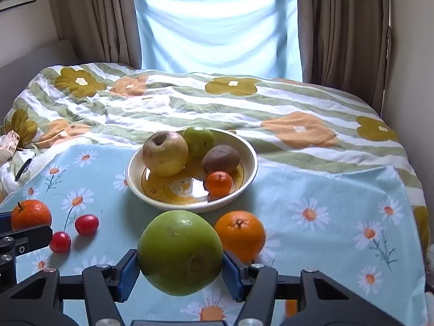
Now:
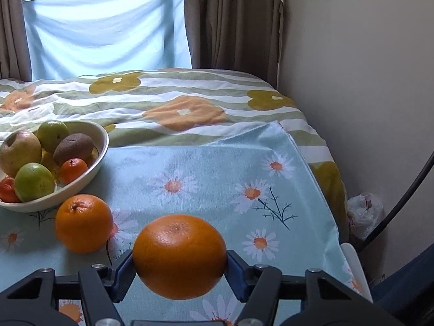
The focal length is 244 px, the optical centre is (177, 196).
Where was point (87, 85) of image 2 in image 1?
[202, 83]
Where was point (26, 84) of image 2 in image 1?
[137, 71]
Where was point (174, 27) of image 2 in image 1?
[287, 37]
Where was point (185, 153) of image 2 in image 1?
[318, 183]
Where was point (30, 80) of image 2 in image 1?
[140, 67]
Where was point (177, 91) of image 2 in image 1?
[293, 105]
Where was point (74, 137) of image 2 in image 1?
[225, 150]
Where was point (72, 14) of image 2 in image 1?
[185, 9]
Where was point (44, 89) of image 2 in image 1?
[158, 80]
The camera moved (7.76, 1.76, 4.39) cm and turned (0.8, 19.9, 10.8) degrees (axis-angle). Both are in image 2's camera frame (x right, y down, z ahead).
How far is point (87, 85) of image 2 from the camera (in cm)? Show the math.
In image 1: (202, 83)
Lens distortion: too large to triangulate
Estimated depth: about 105.7 cm
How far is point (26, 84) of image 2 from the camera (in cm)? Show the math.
In image 1: (137, 71)
Lens distortion: too large to triangulate
Estimated depth: about 120.8 cm
